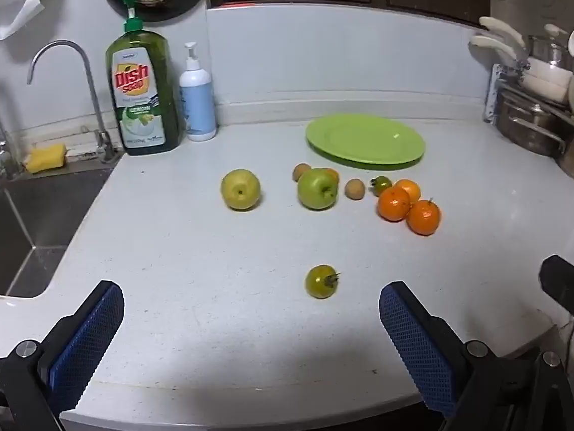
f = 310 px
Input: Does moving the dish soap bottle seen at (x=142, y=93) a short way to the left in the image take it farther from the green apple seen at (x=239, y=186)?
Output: yes
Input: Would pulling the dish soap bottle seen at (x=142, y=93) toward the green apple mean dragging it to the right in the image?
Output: yes
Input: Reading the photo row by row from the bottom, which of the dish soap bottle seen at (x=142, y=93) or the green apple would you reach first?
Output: the green apple
